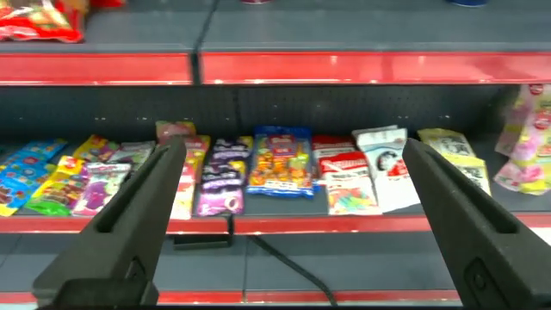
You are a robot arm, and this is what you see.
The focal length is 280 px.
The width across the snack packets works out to 15.2 cm.
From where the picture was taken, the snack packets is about 72.8 cm away.
